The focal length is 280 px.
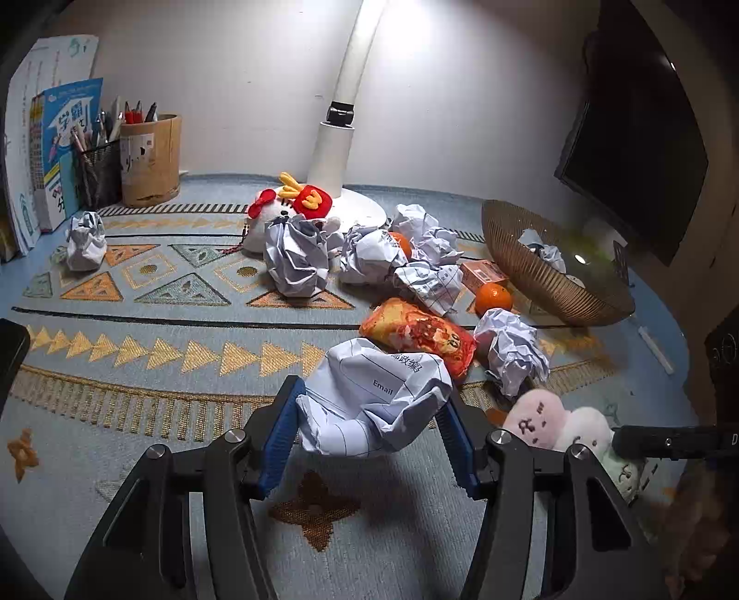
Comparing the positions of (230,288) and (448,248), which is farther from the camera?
(448,248)

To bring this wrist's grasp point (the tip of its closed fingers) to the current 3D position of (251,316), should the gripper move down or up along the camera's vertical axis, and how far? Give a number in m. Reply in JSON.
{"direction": "up", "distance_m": 0.029}

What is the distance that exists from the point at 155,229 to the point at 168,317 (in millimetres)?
158

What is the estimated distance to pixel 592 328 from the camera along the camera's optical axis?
0.325 metres

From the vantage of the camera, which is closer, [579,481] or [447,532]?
[579,481]

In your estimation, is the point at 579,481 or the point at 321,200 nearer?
the point at 579,481

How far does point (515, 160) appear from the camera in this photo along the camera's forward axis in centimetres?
44.2

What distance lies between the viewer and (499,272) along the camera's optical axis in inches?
12.41

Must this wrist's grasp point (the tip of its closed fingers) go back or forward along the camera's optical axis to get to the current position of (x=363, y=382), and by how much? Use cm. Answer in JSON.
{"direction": "back", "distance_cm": 1.9}

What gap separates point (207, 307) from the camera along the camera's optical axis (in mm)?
193

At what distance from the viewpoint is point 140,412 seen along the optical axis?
0.118 meters

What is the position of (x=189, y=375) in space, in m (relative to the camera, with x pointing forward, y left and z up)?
(0.149, 0.110, -0.042)

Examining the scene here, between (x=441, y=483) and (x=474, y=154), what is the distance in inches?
19.57

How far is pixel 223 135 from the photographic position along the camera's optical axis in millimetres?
329

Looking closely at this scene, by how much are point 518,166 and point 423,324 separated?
464 mm

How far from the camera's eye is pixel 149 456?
5.8 cm

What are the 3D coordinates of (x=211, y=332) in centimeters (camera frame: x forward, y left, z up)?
(17.7, 10.9, -1.7)

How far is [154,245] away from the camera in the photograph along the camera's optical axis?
23.1cm

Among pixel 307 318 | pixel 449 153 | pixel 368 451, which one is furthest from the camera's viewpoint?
pixel 449 153

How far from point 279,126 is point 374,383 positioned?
0.401 meters

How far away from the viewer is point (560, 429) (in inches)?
5.01

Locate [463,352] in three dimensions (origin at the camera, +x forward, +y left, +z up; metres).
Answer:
(0.194, -0.069, -0.032)

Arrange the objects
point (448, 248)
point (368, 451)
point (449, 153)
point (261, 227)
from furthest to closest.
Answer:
point (449, 153) > point (448, 248) > point (261, 227) > point (368, 451)

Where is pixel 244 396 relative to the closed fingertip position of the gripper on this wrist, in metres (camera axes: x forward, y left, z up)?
(0.020, 0.071, -0.017)

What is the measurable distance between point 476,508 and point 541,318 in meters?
0.252

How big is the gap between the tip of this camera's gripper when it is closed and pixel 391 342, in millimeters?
75
